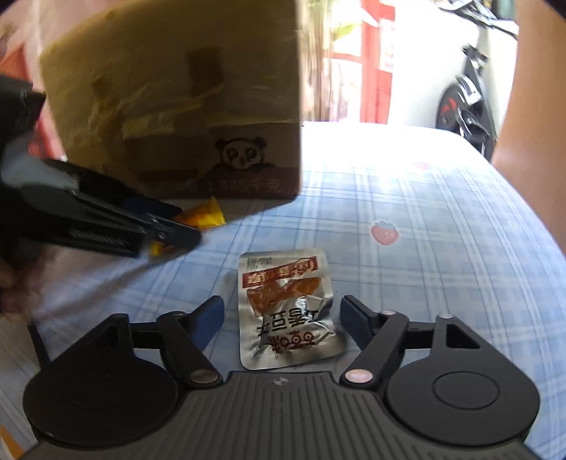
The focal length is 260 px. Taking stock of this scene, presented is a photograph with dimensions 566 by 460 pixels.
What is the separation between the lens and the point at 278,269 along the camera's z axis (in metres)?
0.155

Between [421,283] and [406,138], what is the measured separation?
0.293 metres

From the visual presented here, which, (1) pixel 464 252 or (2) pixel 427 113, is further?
(2) pixel 427 113

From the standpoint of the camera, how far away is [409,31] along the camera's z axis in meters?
1.019

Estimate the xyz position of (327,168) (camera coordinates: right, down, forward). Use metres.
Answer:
(0.055, -0.077, 0.296)

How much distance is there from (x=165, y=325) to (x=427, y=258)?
0.189m

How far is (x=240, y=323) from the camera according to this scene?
0.141m

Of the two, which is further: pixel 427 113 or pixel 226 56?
pixel 427 113

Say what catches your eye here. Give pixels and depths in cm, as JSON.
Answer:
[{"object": "silver foil snack packet", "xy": [286, 311], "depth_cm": 13.5}, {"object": "yellow packet", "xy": [204, 216], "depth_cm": 22.9}]

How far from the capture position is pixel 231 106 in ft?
0.634

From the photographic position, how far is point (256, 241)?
21.4cm

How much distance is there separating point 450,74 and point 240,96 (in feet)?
5.253

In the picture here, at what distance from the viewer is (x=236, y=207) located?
250mm

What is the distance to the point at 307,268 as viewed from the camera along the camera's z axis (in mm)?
154

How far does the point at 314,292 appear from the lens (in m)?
0.143

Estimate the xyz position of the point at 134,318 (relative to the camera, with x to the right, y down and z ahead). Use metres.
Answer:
(-0.105, 0.060, 0.164)

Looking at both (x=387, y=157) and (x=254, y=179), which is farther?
(x=387, y=157)

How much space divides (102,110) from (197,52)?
12.0cm
